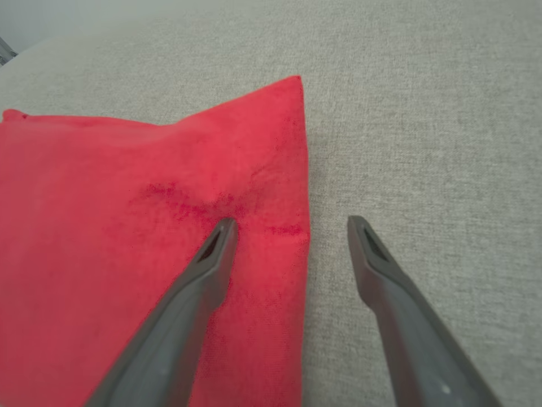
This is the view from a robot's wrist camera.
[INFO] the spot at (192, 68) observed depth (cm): 23
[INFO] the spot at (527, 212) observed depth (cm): 11
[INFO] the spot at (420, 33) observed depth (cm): 18
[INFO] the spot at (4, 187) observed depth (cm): 14
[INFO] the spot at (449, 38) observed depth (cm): 17
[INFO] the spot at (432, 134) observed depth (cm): 14
